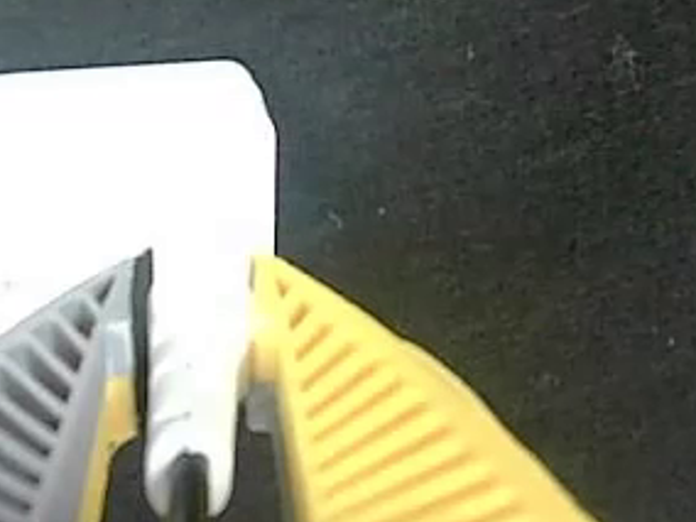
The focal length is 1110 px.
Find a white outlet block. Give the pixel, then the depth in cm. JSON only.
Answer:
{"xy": [72, 192], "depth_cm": 13.4}

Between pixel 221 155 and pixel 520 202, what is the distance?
53mm

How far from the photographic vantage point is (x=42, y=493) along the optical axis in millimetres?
91

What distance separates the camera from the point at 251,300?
127mm

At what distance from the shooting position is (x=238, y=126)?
0.14 m

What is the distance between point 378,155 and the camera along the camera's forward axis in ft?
0.52

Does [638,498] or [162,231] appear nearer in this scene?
[162,231]

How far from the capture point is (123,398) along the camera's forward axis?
0.11 metres

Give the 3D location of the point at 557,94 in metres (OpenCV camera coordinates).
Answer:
(0.030, -0.024, 0.162)

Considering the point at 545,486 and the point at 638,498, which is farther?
the point at 638,498

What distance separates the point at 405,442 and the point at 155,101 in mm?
55

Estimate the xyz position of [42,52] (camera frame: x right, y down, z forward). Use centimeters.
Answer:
(-4.0, -2.7, 14.0)

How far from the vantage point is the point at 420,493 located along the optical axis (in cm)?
9.5

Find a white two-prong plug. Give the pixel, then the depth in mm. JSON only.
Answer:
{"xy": [185, 395], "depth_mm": 111}

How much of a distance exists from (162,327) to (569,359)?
0.09 m

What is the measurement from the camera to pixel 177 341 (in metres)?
0.12

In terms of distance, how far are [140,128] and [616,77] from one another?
2.79 inches

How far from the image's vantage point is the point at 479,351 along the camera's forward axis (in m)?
0.18

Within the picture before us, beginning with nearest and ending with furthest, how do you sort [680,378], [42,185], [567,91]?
[42,185] → [567,91] → [680,378]
